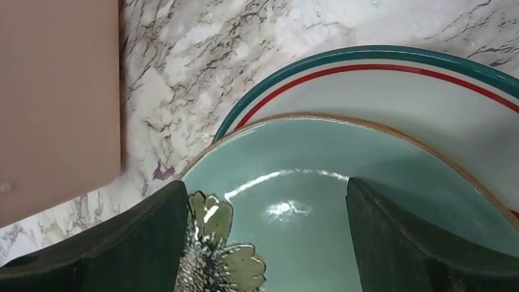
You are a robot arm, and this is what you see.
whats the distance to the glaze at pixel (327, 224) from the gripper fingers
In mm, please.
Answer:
34
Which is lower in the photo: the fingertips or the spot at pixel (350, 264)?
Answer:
the spot at pixel (350, 264)
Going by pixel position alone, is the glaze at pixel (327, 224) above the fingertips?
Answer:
no
